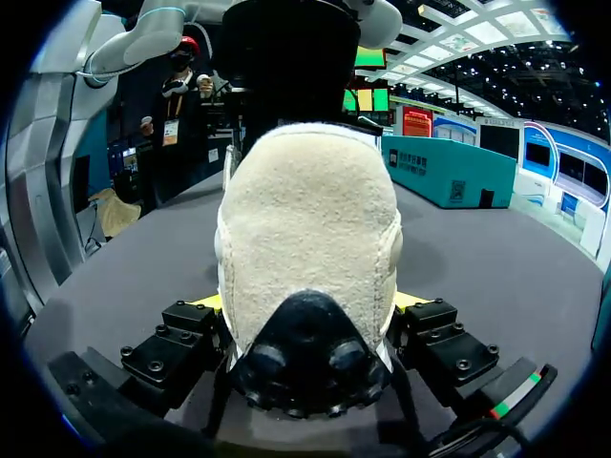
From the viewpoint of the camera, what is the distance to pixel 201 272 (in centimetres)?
17.6

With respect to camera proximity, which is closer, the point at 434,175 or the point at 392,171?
the point at 434,175

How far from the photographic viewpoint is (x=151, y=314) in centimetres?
11.5

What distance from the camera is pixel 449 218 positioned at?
300 millimetres

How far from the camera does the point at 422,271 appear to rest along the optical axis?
0.177 meters

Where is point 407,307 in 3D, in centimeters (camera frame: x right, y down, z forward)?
(4.3, 3.9, 7.6)

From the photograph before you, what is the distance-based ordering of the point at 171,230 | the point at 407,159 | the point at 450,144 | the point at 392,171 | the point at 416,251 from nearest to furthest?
the point at 416,251, the point at 171,230, the point at 450,144, the point at 407,159, the point at 392,171

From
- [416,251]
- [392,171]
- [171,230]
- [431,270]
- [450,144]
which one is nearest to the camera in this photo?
[431,270]

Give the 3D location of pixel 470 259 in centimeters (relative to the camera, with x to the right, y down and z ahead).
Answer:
(19.4, 4.8, 18.4)

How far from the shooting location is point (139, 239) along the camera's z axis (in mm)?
231

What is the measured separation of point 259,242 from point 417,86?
7970 mm

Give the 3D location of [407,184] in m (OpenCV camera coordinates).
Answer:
(0.258, -0.092, 0.488)

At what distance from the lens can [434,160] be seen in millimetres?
360

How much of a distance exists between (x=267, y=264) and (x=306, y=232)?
0.048 ft

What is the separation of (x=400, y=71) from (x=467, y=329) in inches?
312.12

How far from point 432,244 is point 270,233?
23.8 cm

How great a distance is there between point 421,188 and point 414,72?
7.583 metres

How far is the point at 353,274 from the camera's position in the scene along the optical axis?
5.6 cm

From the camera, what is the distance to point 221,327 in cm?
7.5

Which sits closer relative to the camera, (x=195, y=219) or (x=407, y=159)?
(x=195, y=219)

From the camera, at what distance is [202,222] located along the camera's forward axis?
290 mm

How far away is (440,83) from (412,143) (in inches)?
311.48

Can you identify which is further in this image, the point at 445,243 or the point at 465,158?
the point at 465,158
